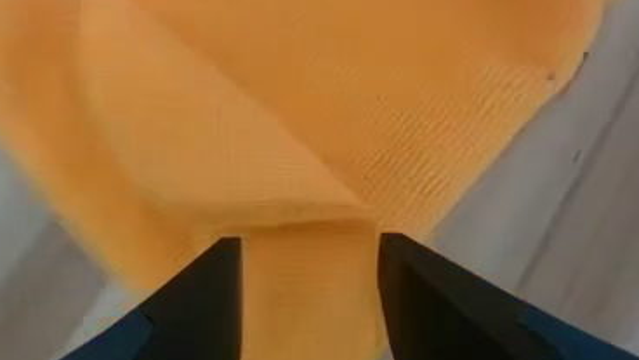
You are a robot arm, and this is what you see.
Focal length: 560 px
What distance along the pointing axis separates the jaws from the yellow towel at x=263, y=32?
Around 8.0 centimetres to go.
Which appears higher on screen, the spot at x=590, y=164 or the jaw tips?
In the image, the spot at x=590, y=164 appears higher than the jaw tips.
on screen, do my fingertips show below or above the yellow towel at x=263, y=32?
The fingertips appear below the yellow towel at x=263, y=32 in the shot.
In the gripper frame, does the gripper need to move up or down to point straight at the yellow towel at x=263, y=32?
It's up.
